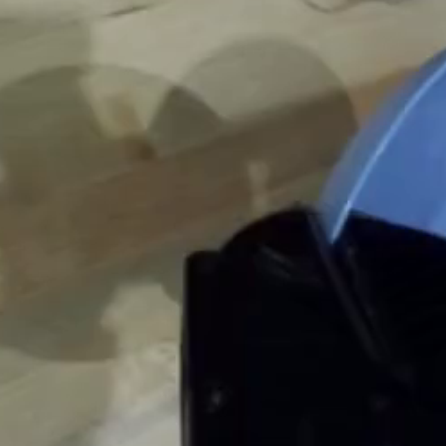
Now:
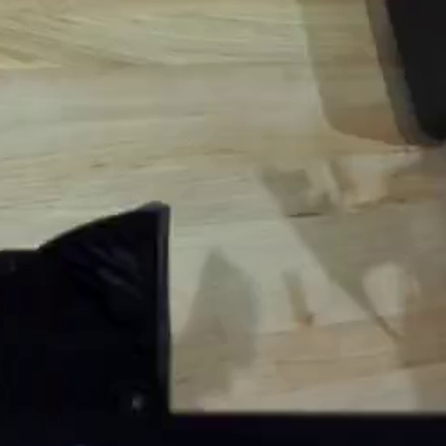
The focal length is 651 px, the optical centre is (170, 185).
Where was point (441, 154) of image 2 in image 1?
out of view
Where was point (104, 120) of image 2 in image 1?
out of view
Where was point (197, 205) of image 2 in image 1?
out of view
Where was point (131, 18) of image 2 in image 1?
out of view
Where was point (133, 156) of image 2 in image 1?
out of view
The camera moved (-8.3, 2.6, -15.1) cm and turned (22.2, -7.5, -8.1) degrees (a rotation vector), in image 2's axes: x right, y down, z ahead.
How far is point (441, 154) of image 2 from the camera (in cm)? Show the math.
Match in image 1: out of view, so can't triangulate
Estimated depth ≈ 60.0 cm
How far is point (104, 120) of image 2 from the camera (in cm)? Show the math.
Match in image 1: out of view, so can't triangulate
Estimated depth ≈ 52.5 cm
